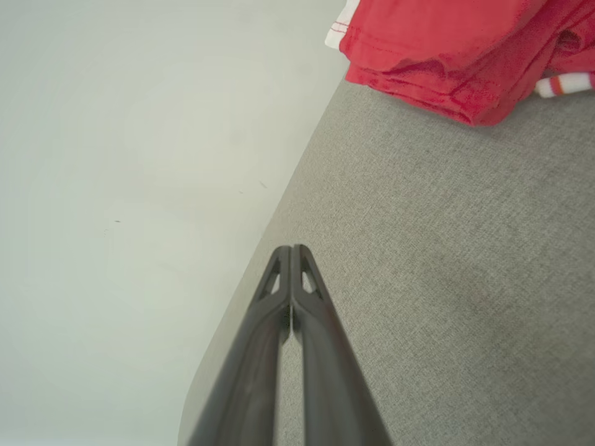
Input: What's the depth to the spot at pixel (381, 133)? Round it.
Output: 28 centimetres
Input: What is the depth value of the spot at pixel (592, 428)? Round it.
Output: 10 centimetres
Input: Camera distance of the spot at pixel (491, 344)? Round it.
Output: 14 centimetres
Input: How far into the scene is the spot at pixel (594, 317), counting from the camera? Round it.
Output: 11 centimetres
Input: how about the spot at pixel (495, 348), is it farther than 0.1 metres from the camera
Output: yes
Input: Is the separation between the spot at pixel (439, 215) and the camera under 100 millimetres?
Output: no
